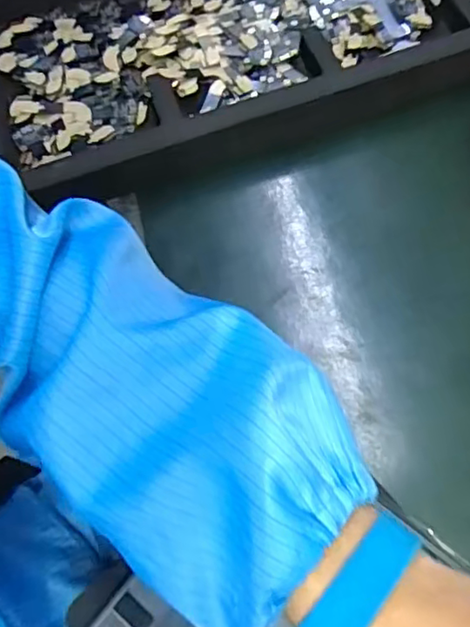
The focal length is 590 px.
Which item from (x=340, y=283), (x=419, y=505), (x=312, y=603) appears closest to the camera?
(x=312, y=603)

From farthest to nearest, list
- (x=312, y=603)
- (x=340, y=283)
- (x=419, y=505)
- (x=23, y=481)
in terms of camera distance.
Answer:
(x=23, y=481) → (x=340, y=283) → (x=419, y=505) → (x=312, y=603)

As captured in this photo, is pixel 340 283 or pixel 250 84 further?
pixel 250 84

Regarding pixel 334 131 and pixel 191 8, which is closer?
pixel 334 131

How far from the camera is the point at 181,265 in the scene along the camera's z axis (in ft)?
1.257

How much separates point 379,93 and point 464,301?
157mm

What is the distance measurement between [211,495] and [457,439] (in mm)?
157

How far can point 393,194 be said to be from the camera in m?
0.384

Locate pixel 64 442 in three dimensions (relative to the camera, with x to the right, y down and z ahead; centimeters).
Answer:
(-6.5, 5.0, 25.0)

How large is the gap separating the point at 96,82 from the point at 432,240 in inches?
10.64

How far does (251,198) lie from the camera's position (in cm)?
40.7

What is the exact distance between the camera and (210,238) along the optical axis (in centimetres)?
39.1

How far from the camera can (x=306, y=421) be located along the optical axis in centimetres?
24.0

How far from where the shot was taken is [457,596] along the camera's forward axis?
21.2cm

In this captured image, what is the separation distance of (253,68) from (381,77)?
9.8cm

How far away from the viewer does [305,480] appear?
225 mm

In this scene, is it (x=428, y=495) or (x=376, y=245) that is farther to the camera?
(x=376, y=245)

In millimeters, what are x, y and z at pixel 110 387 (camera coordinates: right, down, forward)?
(-49, 29, 254)

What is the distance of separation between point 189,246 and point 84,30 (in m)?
0.221

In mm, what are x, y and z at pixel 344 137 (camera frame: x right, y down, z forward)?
(77, -124, 402)

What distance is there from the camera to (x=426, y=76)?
0.391 meters

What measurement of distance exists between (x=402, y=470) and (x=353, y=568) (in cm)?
10.5

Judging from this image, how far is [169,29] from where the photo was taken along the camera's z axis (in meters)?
0.454
